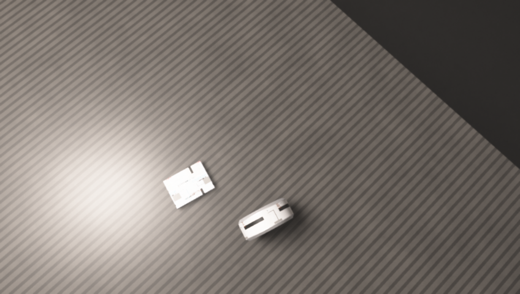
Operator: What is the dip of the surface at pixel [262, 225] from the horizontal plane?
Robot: 15 deg
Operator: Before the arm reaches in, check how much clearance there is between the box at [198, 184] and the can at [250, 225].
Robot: 3 inches
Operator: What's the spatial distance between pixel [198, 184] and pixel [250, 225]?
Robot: 5 inches
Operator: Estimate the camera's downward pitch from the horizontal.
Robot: 77 deg
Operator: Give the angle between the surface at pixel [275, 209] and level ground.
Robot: 25 deg
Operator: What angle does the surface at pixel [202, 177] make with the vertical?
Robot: 90 deg
